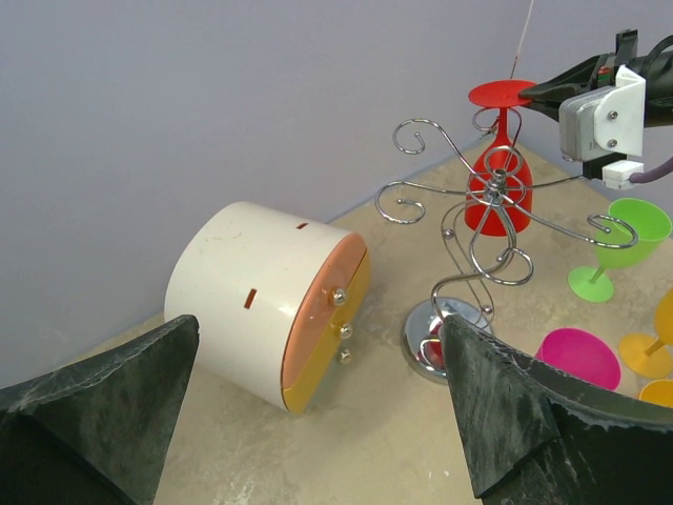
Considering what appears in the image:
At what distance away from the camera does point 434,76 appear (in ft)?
2.56

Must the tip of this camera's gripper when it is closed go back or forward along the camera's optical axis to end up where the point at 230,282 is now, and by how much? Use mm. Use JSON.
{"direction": "forward", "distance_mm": 302}

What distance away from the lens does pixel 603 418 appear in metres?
0.06

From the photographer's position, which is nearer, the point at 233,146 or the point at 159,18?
the point at 159,18

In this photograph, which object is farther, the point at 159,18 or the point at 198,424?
the point at 198,424

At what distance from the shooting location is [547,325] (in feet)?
2.19

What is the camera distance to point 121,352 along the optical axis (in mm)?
103

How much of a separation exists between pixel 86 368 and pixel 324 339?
1.336ft

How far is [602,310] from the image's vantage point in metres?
0.68

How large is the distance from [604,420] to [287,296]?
38.1 centimetres

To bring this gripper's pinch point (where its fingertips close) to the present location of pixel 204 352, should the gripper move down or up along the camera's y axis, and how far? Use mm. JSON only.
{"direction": "down", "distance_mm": 89}

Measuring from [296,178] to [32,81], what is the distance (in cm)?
39.5

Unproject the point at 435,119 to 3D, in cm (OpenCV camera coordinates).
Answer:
(19.9, -28.9, 86.5)

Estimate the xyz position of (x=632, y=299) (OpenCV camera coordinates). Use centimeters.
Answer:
(49.6, 7.4, 69.0)

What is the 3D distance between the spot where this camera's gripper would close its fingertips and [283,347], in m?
0.28

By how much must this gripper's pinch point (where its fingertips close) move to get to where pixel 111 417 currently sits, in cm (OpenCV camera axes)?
(-4.4, 1.2, -5.7)

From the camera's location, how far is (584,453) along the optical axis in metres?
0.07

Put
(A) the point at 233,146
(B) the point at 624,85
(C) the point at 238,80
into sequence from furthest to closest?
(A) the point at 233,146
(C) the point at 238,80
(B) the point at 624,85

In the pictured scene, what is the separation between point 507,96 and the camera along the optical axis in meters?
0.43

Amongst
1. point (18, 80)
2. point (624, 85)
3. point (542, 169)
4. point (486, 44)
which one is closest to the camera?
point (624, 85)

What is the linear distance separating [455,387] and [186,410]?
22.71 inches

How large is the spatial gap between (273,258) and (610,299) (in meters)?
0.59

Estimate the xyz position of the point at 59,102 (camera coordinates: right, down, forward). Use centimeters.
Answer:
(-31.5, -17.1, 45.1)

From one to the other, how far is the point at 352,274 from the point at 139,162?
0.32 meters

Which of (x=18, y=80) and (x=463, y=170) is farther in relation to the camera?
(x=463, y=170)

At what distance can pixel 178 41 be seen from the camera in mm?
484

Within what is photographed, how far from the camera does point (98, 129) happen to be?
49.1 centimetres
